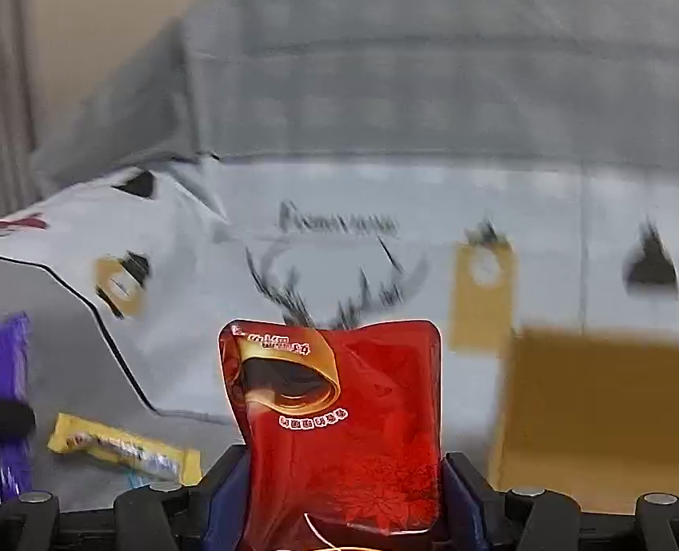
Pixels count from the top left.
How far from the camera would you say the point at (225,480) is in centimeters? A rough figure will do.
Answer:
11 centimeters
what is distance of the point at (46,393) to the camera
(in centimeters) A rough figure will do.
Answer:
41 centimeters
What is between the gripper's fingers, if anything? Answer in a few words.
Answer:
a shiny red packet
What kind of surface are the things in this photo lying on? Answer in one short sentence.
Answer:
They are on a grey and white printed cloth.
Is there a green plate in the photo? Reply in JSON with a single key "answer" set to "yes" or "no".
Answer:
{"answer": "no"}
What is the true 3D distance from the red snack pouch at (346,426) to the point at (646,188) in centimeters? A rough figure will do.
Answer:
51 centimeters
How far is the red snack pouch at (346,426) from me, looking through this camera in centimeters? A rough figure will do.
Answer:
15 centimeters
